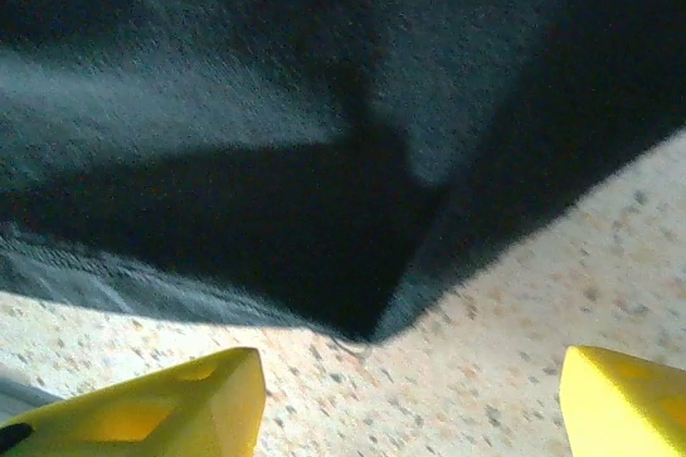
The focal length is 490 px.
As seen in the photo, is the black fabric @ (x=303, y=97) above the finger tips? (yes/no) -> Yes.
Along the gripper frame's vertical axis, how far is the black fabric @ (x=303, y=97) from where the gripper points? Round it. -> Go 4 centimetres up.
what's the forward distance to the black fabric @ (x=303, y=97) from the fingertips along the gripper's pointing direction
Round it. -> Close to 4 centimetres.
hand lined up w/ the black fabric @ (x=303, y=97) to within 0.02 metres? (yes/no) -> no
